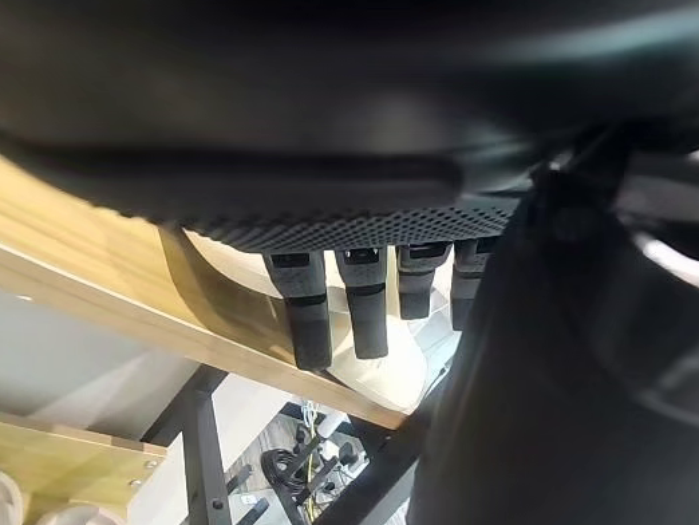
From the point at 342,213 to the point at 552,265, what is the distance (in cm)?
3.6

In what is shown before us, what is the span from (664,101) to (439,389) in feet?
0.71

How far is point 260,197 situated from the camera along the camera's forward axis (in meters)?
0.07

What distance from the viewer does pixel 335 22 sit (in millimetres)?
44

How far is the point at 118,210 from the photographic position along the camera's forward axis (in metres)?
0.07

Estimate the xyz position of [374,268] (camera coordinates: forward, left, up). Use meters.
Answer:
(0.136, -0.008, -0.002)

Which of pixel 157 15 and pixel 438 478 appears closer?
pixel 157 15

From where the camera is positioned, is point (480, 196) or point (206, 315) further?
point (206, 315)

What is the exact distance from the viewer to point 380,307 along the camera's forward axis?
0.15 m

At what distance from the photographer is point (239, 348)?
170mm

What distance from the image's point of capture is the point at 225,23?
0.04 meters

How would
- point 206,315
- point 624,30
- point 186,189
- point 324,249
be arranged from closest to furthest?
point 624,30, point 186,189, point 324,249, point 206,315

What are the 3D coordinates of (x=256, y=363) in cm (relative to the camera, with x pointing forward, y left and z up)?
(17.8, 4.0, -4.4)

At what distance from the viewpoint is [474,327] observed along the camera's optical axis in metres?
0.06

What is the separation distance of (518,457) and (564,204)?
0.114 feet

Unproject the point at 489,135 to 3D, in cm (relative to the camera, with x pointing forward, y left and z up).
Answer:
(5.6, -1.9, 1.7)

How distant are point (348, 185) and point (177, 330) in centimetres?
11.6

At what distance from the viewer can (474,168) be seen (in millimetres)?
61

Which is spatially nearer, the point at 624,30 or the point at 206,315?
the point at 624,30

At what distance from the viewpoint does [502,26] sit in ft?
0.14

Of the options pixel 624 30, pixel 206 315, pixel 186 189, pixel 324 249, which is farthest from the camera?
pixel 206 315

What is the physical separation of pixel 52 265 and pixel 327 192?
0.345ft
